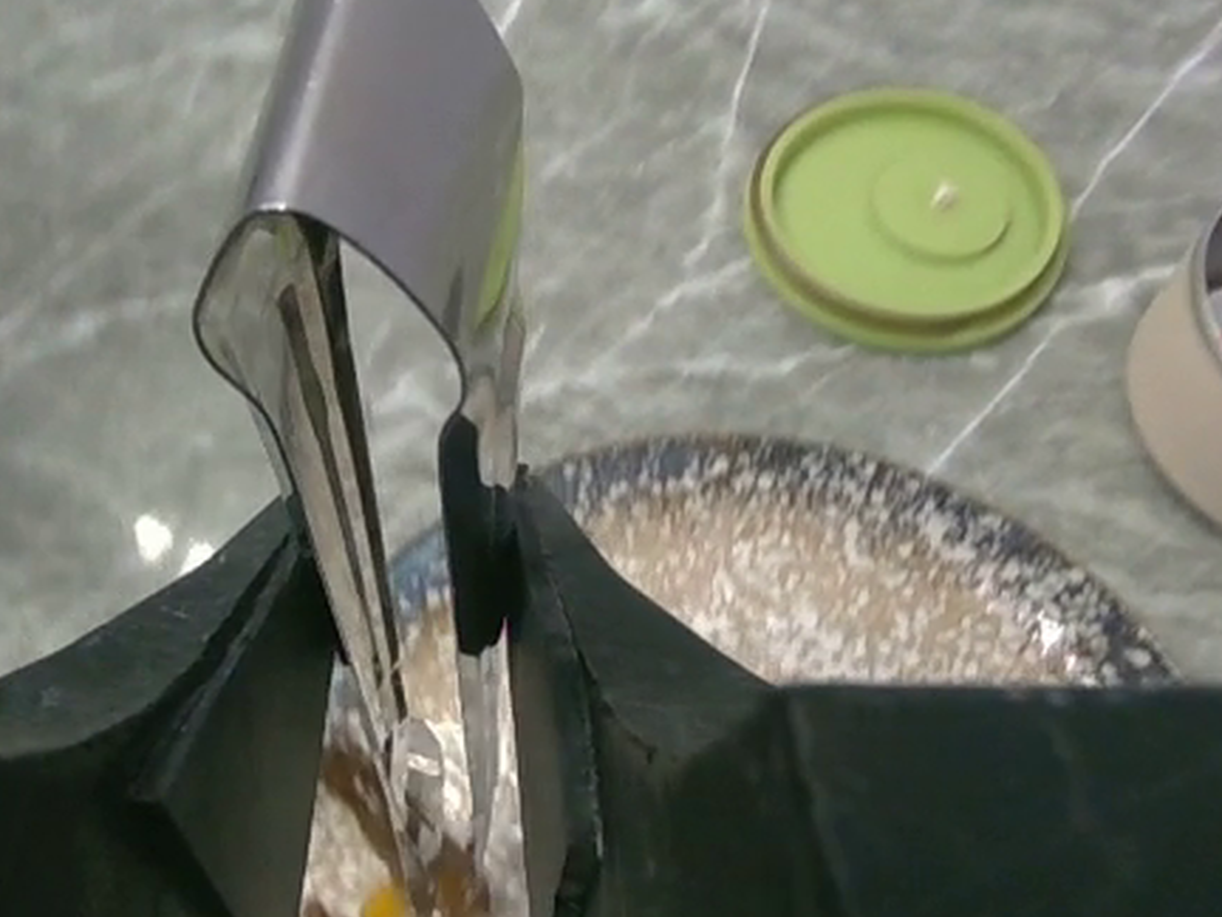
the lid at 906,219 grasp width: 109 millimetres
viewer distance to the lid at 906,219: 401 millimetres
the large speckled grey plate distance to camera: 343 millimetres
